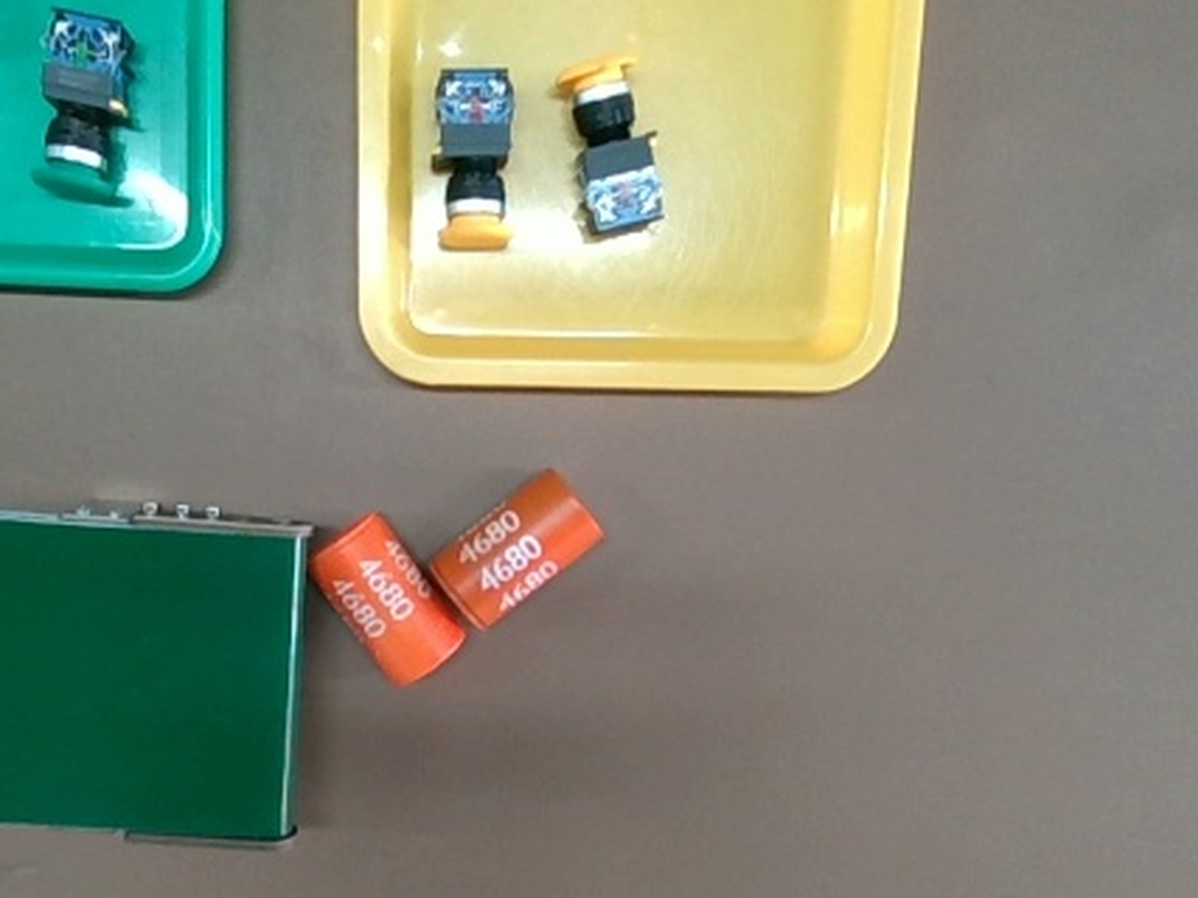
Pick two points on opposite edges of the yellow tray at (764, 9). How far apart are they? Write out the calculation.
Real span ≈ 26.5 cm
Edge pixels: (360, 144), (910, 144)
Span in the image = 910 − 360 = 550 px
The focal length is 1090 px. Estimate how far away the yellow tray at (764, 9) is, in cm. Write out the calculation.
Depth = focal length × real span ÷ span in the image = 1090 × 26.5 ÷ 550 = 52.5 cm
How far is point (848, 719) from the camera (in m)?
0.602
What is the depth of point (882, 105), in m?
0.522
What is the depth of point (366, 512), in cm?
57.2
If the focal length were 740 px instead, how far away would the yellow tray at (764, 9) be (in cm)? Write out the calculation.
Depth = focal length × real span ÷ span in the image = 740 × 26.5 ÷ 550 = 35.7 cm
